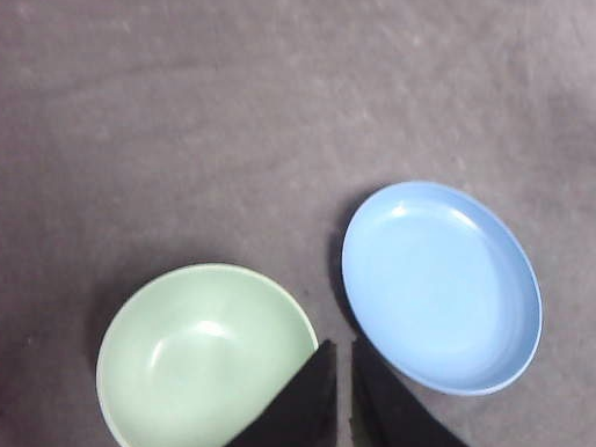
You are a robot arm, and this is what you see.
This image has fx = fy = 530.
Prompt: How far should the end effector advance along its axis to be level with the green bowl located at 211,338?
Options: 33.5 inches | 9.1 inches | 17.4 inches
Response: 9.1 inches

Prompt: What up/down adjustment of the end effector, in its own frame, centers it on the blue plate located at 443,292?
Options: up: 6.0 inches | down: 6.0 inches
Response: down: 6.0 inches

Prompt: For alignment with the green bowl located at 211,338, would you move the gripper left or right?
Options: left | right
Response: left

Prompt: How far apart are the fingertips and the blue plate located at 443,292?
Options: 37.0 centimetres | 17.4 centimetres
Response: 37.0 centimetres

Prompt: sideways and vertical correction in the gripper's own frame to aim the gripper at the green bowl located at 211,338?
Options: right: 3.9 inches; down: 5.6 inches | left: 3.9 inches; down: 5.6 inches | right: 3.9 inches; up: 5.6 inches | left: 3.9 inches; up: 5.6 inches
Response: left: 3.9 inches; down: 5.6 inches

